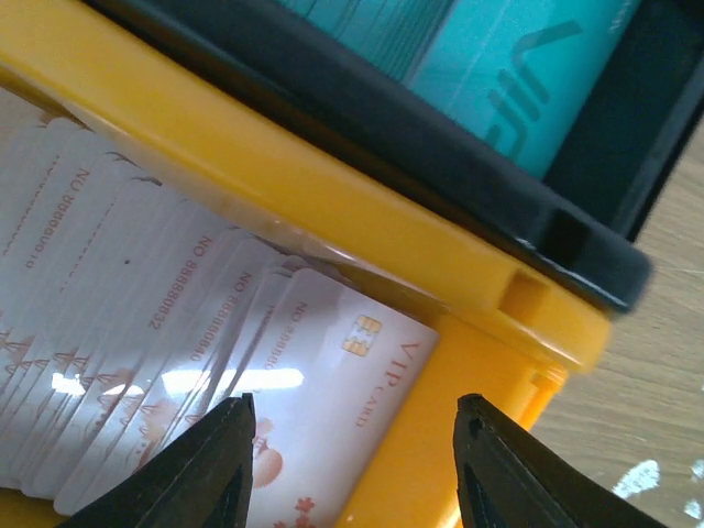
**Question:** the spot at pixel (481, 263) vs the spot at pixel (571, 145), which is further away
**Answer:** the spot at pixel (571, 145)

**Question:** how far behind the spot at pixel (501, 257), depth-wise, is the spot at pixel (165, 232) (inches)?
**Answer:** 1.8 in

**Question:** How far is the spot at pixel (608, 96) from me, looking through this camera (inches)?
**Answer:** 4.7 in

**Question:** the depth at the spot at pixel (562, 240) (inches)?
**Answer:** 2.4 in

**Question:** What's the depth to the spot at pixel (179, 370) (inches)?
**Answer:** 4.4 in

